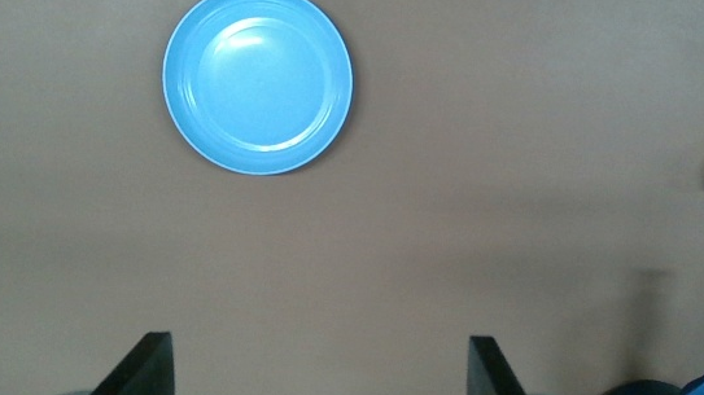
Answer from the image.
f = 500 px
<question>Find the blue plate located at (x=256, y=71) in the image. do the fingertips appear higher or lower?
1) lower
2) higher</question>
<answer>1)</answer>
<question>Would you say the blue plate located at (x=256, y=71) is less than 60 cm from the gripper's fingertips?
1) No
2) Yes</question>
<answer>2)</answer>
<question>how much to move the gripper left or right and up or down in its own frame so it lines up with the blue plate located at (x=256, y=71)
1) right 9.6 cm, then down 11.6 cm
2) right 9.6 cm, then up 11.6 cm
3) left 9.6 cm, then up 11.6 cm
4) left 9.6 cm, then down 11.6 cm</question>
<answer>3)</answer>
